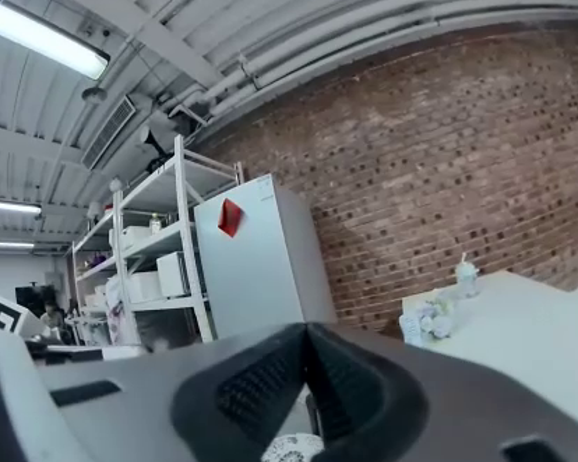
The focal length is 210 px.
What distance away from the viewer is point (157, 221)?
4.776 feet

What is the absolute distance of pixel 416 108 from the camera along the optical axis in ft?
3.89

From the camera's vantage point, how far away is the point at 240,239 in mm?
1008

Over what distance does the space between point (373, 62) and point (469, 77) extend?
765 millimetres

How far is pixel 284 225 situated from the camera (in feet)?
3.12

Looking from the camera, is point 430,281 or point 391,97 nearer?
point 430,281

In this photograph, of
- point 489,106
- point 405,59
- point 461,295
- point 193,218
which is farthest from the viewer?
point 193,218

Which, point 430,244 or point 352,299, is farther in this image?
point 352,299

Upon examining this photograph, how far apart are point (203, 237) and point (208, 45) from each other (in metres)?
1.61

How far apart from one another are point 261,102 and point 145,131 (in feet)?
3.56

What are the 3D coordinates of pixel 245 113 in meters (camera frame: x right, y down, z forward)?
(-0.441, -1.123, 1.853)

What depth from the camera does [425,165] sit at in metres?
1.17

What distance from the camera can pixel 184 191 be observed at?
3.797ft

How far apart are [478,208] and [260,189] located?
1315 millimetres

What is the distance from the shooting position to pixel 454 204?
42.92 inches

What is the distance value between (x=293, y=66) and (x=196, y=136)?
1.34 m

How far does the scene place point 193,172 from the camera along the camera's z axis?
1.40m

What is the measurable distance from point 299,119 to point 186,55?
1.08m

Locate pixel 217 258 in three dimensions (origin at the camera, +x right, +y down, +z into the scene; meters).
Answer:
(-0.371, 0.145, 1.070)

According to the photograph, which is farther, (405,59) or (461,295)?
(405,59)

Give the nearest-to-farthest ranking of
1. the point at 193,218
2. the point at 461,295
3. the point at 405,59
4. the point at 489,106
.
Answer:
the point at 461,295 < the point at 489,106 < the point at 405,59 < the point at 193,218

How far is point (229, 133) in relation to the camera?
6.306 ft

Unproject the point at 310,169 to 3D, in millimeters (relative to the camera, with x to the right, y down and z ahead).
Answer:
(159, -461, 1531)
